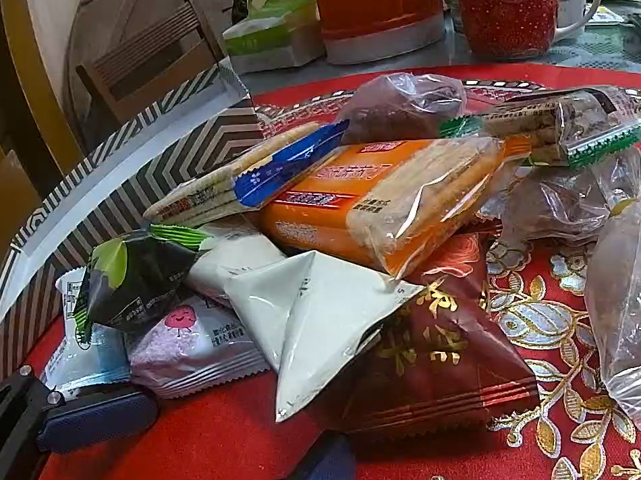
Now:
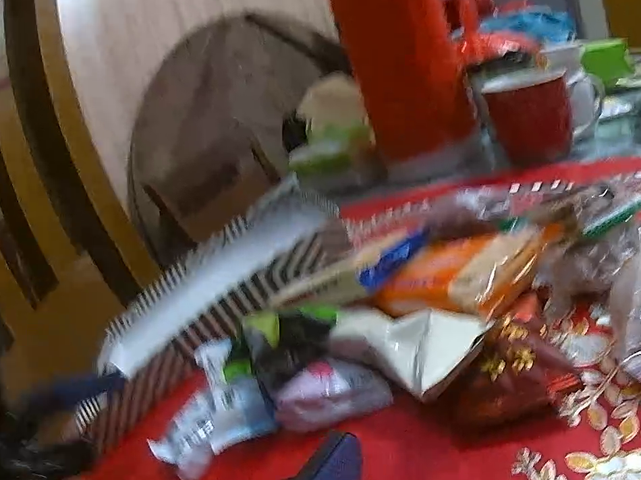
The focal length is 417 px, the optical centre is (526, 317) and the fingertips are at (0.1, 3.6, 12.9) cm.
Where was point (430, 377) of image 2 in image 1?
[300, 367]
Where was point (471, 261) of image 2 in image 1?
[392, 174]
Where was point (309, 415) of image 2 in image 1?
[162, 381]
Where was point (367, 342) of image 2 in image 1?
[227, 291]
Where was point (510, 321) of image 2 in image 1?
[435, 284]
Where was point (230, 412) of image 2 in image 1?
[87, 357]
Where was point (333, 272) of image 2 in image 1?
[215, 174]
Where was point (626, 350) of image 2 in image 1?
[615, 356]
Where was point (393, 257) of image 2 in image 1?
[290, 156]
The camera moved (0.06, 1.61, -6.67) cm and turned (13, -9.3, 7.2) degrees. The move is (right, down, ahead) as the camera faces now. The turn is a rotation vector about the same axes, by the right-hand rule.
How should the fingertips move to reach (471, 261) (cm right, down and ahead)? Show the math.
In image 1: (392, 174)
Lens distortion: too large to triangulate
Depth ≈ 20.6 cm
Right of the camera = (x − centre x) × depth ÷ focal length = (471 − 526) × 20.6 ÷ 417 = -2.7 cm
Down from the camera = (y − centre y) × depth ÷ focal length = (261 − 317) × 20.6 ÷ 417 = -2.8 cm
From the fingertips = (right, down, depth) − fingertips = (-2.7, -2.8, 20.6) − (0.1, 3.6, 12.9) = (-2.8, -6.4, 7.7) cm
Between the fingers? no
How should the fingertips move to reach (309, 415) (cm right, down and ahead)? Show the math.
In image 1: (162, 381)
Lens distortion: too large to triangulate
Depth ≈ 18.7 cm
Right of the camera ≈ -11.0 cm
Down from the camera ≈ 5.0 cm
From the fingertips = (right, down, depth) − fingertips = (-11.0, 5.0, 18.7) − (0.1, 3.6, 12.9) = (-11.1, 1.4, 5.8) cm
Between the fingers? no
